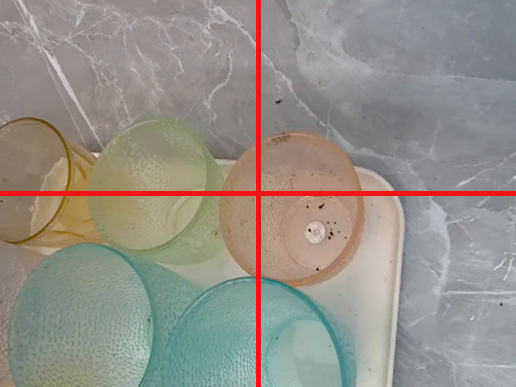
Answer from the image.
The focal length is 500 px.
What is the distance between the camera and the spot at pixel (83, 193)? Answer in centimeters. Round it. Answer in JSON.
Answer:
{"estimate_cm": 30}
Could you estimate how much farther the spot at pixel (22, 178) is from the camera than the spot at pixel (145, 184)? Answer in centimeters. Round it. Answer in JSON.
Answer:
{"estimate_cm": 4}
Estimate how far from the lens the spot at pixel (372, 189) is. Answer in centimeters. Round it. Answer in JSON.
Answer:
{"estimate_cm": 31}
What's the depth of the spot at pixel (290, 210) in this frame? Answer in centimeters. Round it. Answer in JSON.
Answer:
{"estimate_cm": 33}
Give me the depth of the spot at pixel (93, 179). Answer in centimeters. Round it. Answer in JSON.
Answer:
{"estimate_cm": 28}
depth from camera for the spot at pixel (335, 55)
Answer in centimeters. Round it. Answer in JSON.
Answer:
{"estimate_cm": 35}
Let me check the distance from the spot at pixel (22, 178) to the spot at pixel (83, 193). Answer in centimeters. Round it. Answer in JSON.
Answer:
{"estimate_cm": 5}
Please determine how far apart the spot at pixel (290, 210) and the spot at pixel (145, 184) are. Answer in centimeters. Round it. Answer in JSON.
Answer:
{"estimate_cm": 10}
